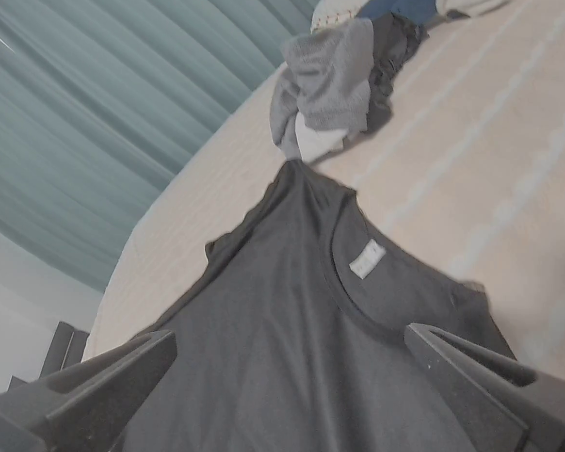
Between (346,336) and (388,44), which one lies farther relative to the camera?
(388,44)

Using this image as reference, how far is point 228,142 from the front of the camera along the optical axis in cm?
83.6

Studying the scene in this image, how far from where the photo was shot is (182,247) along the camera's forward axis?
58.0cm

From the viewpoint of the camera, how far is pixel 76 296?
1.984m

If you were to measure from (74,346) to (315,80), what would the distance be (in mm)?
2677

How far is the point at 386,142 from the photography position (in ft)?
0.926

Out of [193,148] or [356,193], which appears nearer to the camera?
[356,193]

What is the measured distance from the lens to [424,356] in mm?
77

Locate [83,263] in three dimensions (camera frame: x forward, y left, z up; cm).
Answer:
(196.0, 184.7, -37.7)

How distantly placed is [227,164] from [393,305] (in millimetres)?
611

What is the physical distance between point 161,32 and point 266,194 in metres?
1.388

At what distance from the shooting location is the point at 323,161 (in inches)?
14.00

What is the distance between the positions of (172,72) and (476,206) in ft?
5.176

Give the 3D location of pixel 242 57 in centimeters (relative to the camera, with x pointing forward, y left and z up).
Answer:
(125.3, 23.5, 96.1)

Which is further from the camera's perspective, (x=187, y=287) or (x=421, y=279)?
(x=187, y=287)

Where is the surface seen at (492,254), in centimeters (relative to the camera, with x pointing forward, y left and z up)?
(14.2, -14.4, -2.2)

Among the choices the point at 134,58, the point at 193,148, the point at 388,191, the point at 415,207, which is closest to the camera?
the point at 415,207

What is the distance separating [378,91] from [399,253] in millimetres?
234

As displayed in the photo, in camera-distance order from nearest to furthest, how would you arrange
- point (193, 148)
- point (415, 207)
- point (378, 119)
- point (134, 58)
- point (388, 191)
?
point (415, 207)
point (388, 191)
point (378, 119)
point (134, 58)
point (193, 148)

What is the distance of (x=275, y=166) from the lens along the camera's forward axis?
44.6cm

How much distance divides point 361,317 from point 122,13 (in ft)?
5.656

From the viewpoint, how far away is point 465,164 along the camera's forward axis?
0.622 feet

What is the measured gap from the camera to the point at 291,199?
341 millimetres
